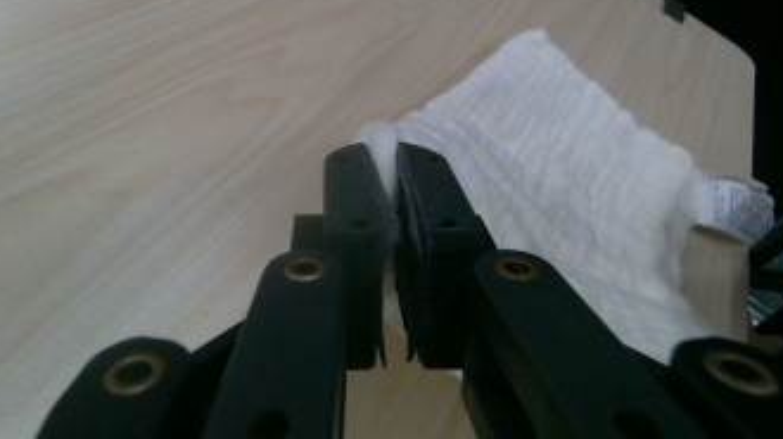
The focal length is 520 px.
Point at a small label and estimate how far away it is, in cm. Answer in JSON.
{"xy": [736, 212], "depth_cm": 29.2}
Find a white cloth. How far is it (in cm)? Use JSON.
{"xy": [582, 186], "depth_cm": 26.8}
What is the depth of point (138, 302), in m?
0.16
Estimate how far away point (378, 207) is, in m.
0.09
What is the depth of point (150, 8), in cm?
24.4
